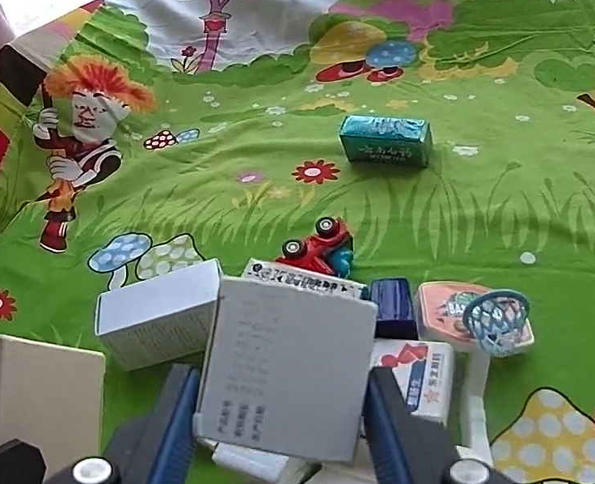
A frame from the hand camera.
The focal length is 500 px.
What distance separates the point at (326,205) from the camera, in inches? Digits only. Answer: 15.0
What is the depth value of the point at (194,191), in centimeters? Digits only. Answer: 43.5
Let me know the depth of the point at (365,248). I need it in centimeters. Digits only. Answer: 34.0
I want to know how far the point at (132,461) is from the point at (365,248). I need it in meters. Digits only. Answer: 0.272
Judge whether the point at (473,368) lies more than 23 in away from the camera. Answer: no
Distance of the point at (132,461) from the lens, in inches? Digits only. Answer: 3.2
